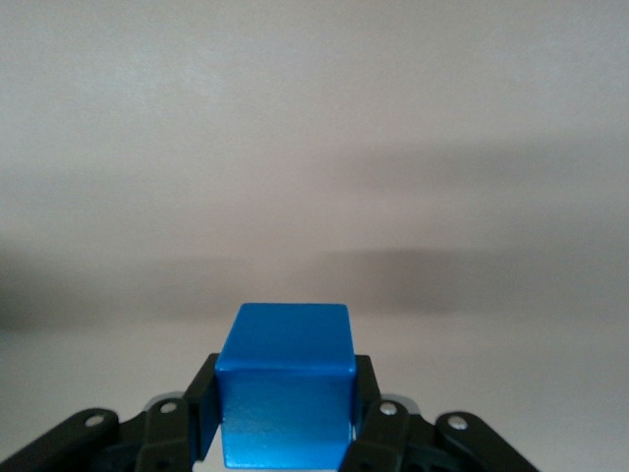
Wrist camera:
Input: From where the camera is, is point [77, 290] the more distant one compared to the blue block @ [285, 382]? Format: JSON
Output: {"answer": true}
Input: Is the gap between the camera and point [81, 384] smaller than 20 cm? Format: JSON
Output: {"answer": false}
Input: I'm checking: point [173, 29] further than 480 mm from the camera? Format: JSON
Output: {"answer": false}
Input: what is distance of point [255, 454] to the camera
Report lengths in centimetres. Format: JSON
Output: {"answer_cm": 14.2}
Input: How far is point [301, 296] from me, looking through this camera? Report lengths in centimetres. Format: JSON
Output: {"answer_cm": 33.4}
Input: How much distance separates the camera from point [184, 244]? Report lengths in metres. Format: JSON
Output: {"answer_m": 0.324}
